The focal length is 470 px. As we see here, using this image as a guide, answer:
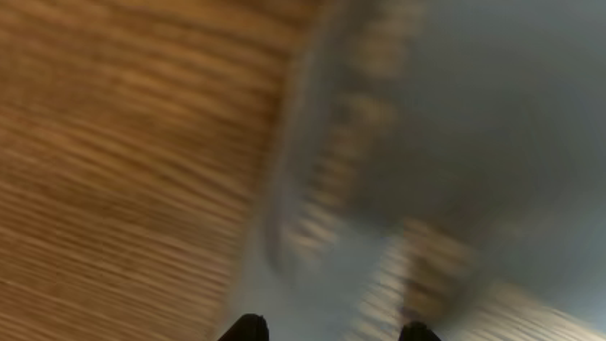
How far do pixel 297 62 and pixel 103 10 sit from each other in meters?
0.057

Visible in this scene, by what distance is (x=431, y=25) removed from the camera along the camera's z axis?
117 millimetres

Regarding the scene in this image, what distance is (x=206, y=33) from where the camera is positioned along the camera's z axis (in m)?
0.131

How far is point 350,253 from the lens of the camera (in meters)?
0.143

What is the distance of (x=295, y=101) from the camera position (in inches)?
5.17

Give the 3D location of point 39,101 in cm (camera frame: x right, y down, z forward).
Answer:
(-8.0, -2.1, 14.9)

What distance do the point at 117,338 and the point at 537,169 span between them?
0.154m

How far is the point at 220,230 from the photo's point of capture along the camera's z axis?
15.1cm

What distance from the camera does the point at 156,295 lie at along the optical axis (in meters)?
0.165

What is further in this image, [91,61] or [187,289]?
[187,289]

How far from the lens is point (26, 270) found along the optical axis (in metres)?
0.174

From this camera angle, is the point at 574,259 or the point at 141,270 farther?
the point at 141,270

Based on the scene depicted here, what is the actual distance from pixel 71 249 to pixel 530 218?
0.149 m

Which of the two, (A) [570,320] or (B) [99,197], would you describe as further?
(B) [99,197]

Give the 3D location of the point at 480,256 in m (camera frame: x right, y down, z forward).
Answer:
(0.052, 0.025, 0.135)

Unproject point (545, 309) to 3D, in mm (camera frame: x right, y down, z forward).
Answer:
(73, 42, 136)

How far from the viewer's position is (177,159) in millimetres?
145

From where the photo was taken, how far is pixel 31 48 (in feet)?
0.471

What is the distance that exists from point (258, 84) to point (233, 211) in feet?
0.133
